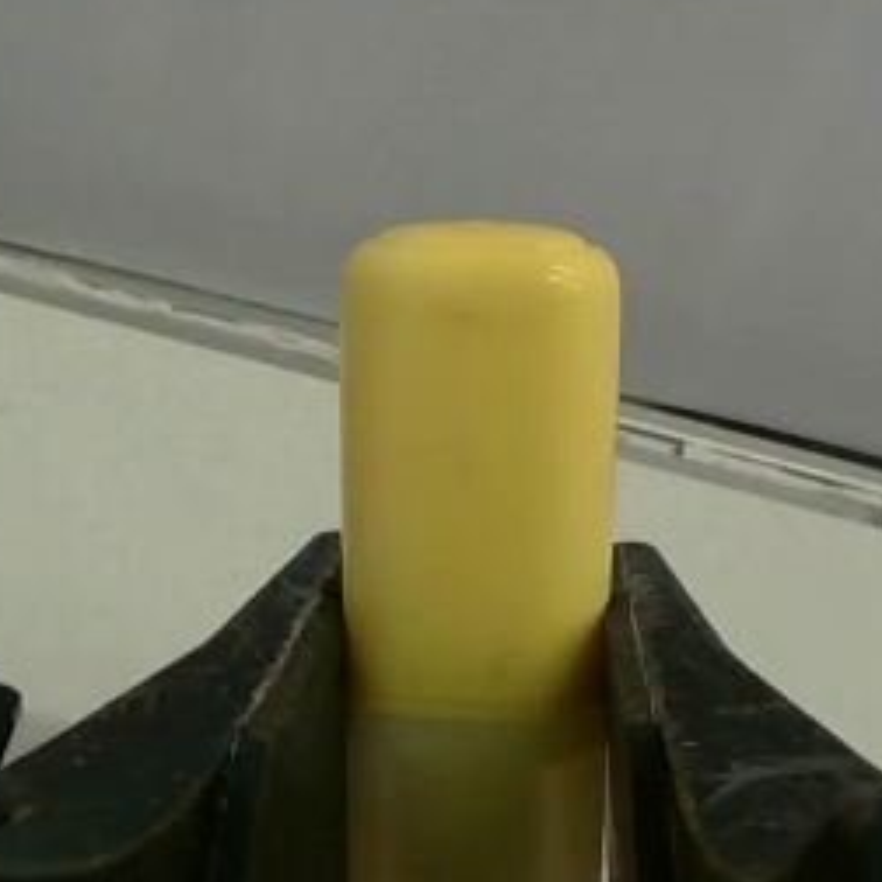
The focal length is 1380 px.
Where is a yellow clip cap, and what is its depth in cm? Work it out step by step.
Location: (481, 327)
Edges: (479, 225), (479, 712)
Apparent size = 712 - 225 = 487 px
Physical size: about 4.2 cm
Depth = focal length * physical size / apparent size = 1380 * 4.2 / 487 = 11.9 cm
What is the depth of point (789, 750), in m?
0.088
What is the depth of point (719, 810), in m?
0.076
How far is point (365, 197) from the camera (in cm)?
43.0
